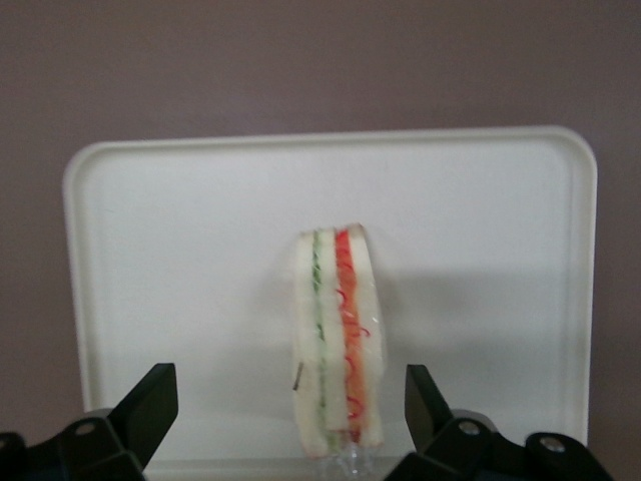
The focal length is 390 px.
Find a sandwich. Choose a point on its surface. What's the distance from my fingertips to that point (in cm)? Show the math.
Where the fingertips would meet: at (294, 370), depth ≈ 16.3 cm
Sandwich: at (338, 340), depth ≈ 23.3 cm
Forward = object depth - fingertip depth = 23.3 - 16.3 = 7.0 cm
Right of the fingertips ≈ 2.1 cm
Down from the fingertips ≈ 0.4 cm
Distance = √(forward² + right² + down²) = √(7.0² + 2.1² + 0.4²) = 7.3 cm
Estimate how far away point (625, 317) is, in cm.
28.7
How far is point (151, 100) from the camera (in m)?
0.282
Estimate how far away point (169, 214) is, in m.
0.287
